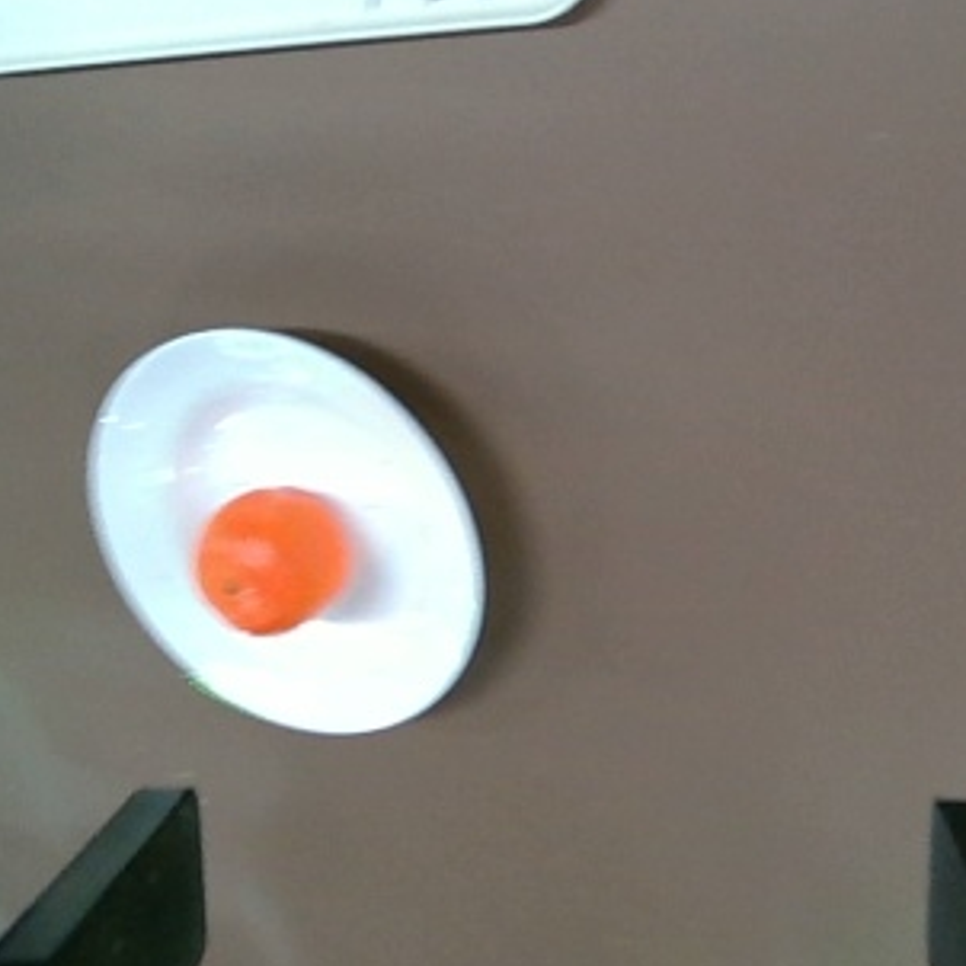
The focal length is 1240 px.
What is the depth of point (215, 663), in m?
0.676
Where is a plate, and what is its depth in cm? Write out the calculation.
Position in the image: (219, 417)
Edge pixels: (127, 371), (446, 690)
Size in pixels = √((446 - 127)² + (690 - 371)²) = 451 px
True size ≈ 22.6 cm
Distance = focal length × true size / size in pixels = 1240 × 22.6 / 451 = 62.1 cm
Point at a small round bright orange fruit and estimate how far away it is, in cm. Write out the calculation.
Position in the image: (276, 545)
Edge pixels: (208, 600), (338, 513)
Size in pixels = √((338 - 208)² + (600 - 513)²) = 156 px
True size ≈ 7.5 cm
Distance = focal length × true size / size in pixels = 1240 × 7.5 / 156 = 59.6 cm
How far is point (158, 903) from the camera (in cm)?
13.6
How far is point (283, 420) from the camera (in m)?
0.630
